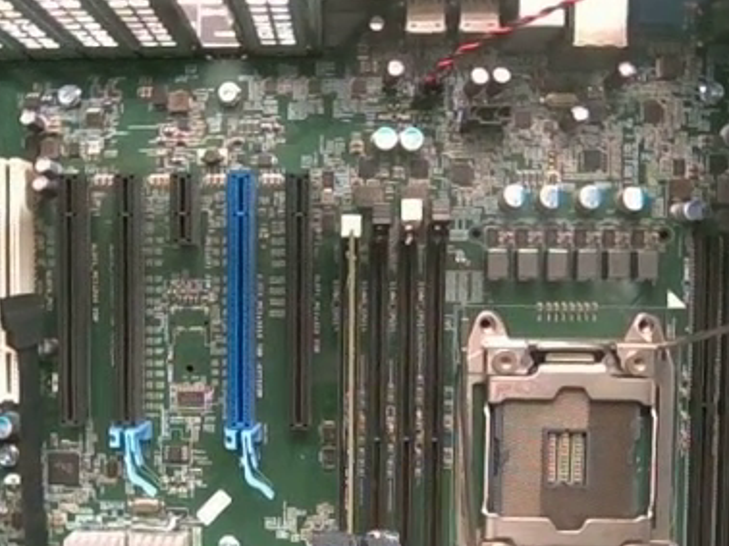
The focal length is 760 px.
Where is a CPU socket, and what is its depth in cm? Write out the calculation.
Pixel: (571, 500)
Edge pixels: (458, 454), (672, 456)
Size in pixels = √((672 - 458)² + (456 - 454)²) = 214 px
Real size ≈ 7.7 cm
Depth = focal length × real size / size in pixels = 760 × 7.7 / 214 = 27.3 cm
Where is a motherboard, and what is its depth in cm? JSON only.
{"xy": [378, 288], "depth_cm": 26.8}
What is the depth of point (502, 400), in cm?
26.7
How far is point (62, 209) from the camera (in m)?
0.27
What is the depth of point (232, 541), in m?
0.28
